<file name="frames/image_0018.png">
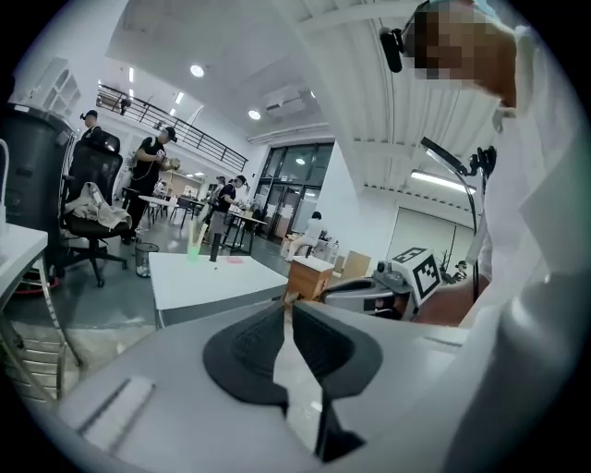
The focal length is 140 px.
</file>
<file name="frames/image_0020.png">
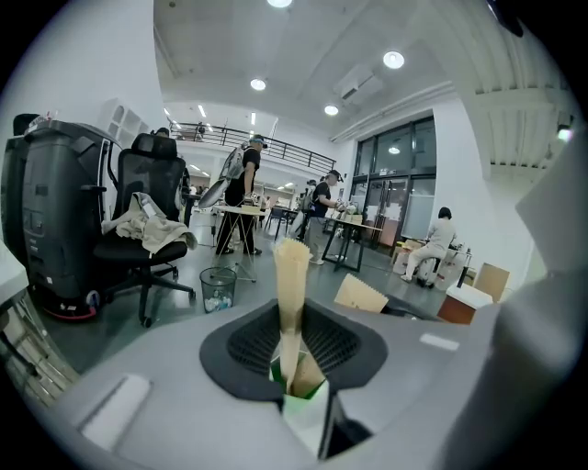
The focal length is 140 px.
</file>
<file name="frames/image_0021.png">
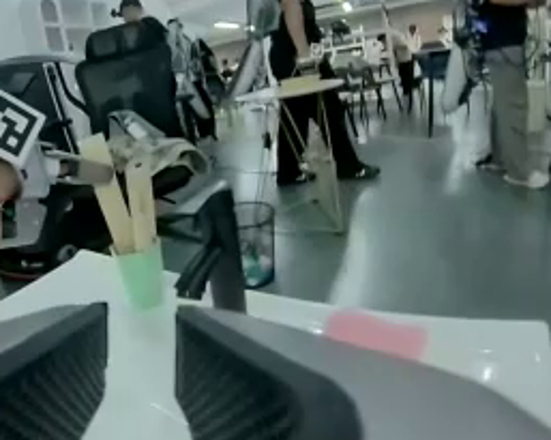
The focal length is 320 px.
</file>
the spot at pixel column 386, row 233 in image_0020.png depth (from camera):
12.6 feet.
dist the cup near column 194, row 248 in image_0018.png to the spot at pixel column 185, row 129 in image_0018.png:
21.7 feet.
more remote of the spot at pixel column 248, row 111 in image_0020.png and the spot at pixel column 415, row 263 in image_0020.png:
The spot at pixel column 248, row 111 in image_0020.png.
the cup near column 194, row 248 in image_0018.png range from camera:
2.1 feet.
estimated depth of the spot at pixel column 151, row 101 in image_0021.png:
4.6 feet.
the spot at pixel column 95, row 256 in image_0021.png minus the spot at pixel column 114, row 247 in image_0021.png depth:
0.5 feet.
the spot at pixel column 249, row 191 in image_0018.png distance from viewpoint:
19.5 feet.
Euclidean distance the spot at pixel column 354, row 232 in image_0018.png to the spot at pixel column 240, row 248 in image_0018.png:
9.9 feet.
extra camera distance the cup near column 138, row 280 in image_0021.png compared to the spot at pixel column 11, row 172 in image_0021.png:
0.6 feet.
